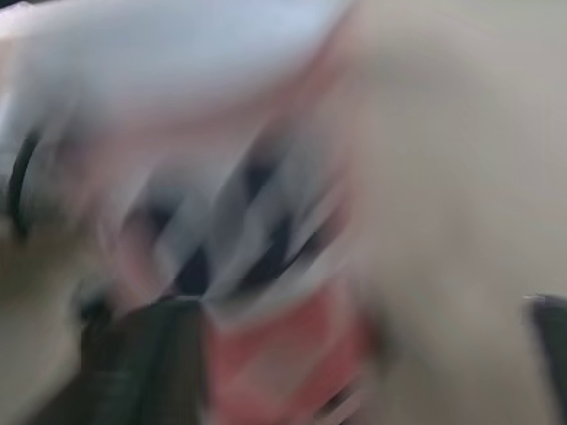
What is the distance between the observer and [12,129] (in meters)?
0.29

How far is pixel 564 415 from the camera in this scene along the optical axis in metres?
0.09

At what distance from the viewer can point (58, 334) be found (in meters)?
0.27

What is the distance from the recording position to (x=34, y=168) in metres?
0.28

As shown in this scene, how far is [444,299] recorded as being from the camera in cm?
24.7

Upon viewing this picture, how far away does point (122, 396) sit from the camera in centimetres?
6.6

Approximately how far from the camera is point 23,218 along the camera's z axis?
290 millimetres

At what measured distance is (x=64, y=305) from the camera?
0.29m

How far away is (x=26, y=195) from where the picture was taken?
11.09 inches
